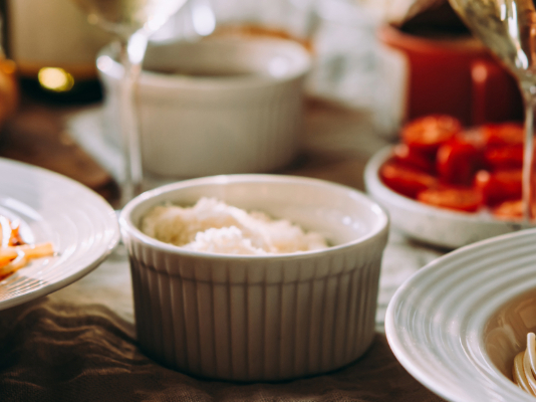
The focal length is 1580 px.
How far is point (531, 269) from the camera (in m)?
0.560
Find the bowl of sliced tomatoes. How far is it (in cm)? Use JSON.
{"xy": [490, 177], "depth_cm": 68.9}
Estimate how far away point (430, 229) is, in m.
0.657
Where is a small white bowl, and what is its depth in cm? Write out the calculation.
Position in the image: (258, 288)
Edges: (136, 302), (379, 265)
Size in the image = √((379 - 136)² + (302 - 265)²) = 246 px
Actual size ≈ 8.7 cm
Depth = focal length × actual size / size in the image = 1580 × 8.7 / 246 = 55.9 cm
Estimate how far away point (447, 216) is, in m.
0.649
